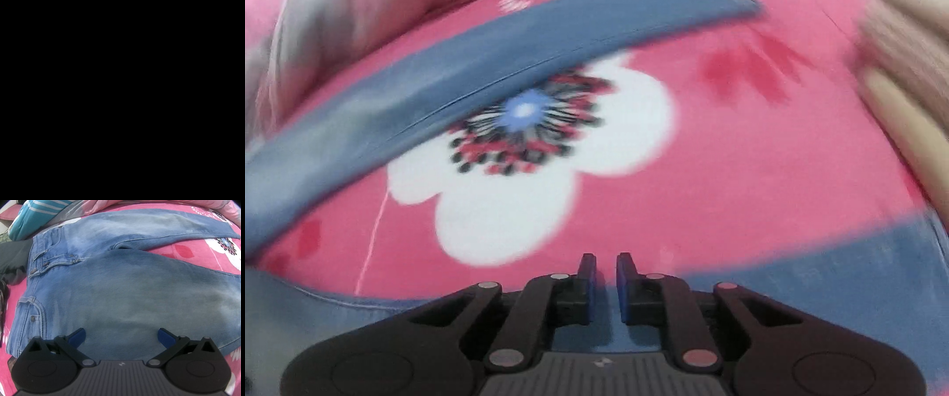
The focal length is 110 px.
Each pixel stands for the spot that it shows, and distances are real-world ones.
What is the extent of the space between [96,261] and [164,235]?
170mm

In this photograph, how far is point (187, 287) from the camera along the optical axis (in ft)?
0.522

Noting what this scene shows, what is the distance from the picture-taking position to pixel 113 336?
0.449 ft

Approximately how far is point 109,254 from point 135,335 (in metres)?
0.132

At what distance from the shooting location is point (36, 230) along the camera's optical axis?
279 mm

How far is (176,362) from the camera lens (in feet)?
0.178

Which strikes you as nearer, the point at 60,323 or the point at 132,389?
the point at 132,389

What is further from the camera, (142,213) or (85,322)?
(142,213)

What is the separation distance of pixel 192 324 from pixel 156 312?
61 mm

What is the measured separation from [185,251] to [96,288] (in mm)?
208

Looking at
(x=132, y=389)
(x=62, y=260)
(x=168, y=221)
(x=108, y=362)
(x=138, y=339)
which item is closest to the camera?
(x=132, y=389)

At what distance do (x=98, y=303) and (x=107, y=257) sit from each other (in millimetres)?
78

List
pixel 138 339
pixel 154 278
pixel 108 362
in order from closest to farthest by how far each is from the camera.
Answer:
pixel 108 362 < pixel 138 339 < pixel 154 278

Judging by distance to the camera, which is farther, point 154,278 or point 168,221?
point 168,221

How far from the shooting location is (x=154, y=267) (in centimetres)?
16.2

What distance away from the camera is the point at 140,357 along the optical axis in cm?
12.7

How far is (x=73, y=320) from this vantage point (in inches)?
5.78

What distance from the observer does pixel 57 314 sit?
149 mm

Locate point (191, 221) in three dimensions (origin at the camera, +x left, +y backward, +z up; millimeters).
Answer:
(-219, -223, 246)

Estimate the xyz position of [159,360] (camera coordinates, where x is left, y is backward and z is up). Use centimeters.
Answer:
(-2.4, -6.0, -3.6)

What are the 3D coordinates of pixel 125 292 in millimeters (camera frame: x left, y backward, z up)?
(-7, -153, 13)

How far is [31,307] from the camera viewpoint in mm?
154

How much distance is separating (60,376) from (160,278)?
164 mm
